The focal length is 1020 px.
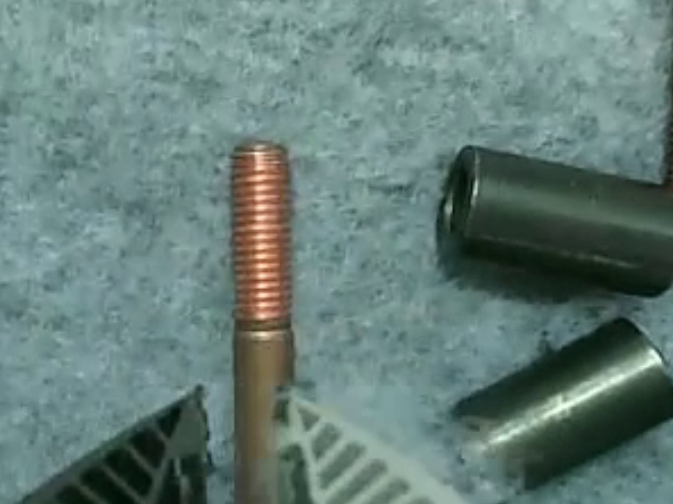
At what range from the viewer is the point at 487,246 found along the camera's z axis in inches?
6.11

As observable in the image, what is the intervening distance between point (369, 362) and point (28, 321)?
0.184 ft

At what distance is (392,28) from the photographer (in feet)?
0.533

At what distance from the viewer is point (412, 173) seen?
6.53 inches

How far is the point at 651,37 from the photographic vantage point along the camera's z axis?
16.8 cm

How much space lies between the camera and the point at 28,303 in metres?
0.161

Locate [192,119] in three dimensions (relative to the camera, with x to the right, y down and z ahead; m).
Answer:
(-0.023, -0.021, 0.160)

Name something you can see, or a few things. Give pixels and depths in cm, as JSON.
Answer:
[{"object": "bolt", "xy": [262, 278], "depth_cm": 15.8}]

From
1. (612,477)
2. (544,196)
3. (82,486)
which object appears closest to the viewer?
(82,486)

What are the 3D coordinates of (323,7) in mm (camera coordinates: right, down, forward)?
(-2, -38, 161)

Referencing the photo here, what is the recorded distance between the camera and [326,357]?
0.552ft

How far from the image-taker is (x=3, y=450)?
0.535ft

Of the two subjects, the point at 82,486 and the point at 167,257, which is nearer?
the point at 82,486

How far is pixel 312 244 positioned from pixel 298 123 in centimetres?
1.9

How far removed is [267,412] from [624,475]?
0.063 metres

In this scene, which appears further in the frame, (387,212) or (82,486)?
(387,212)

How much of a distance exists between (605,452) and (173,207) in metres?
0.083

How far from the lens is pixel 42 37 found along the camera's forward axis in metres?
0.156
